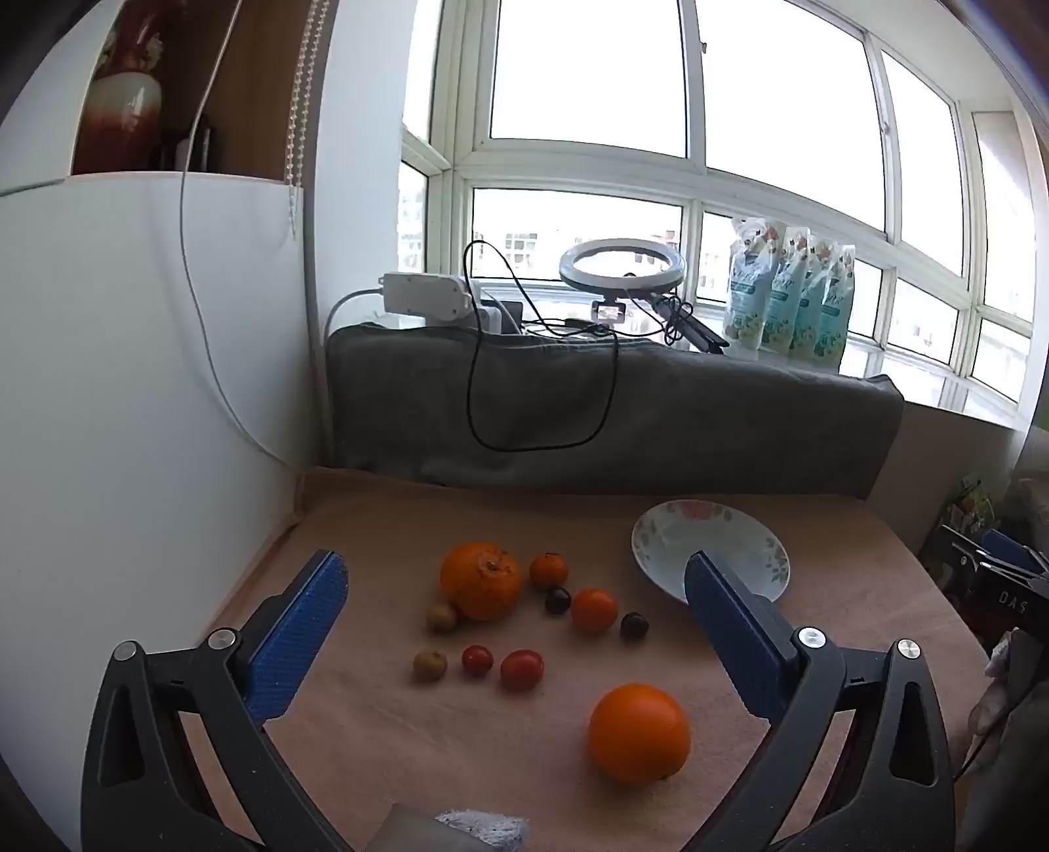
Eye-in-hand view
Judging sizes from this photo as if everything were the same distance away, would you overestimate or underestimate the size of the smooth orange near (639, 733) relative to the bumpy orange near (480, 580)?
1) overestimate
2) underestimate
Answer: 1) overestimate
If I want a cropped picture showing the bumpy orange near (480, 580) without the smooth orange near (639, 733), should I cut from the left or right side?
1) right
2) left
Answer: 1) right
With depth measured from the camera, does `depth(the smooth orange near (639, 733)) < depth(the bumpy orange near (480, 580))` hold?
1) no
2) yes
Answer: 2) yes
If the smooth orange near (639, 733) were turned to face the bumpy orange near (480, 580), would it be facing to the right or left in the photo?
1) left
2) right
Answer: 1) left
